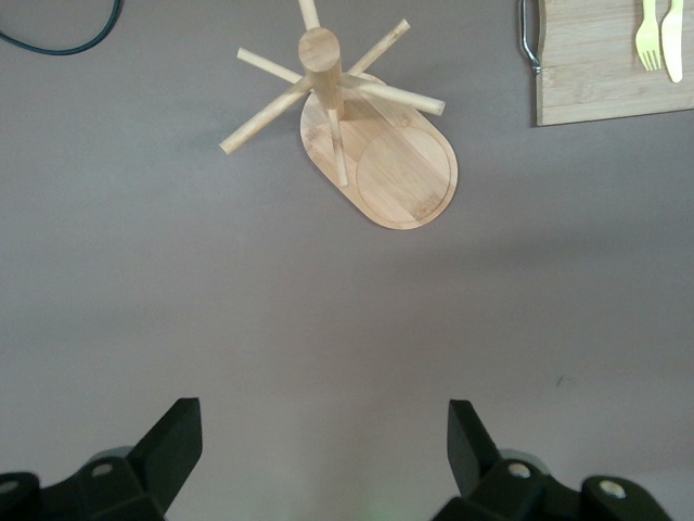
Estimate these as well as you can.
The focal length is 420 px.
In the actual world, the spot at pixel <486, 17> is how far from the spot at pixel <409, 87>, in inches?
I get 4.7 in.
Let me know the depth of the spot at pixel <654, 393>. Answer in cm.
I'd say 61.4 cm.
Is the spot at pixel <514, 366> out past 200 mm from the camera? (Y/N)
Y
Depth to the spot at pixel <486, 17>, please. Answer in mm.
Roughly 501 mm.
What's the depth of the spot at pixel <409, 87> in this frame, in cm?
Maybe 51.9 cm.
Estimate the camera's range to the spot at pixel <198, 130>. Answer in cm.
Maybe 52.9 cm.
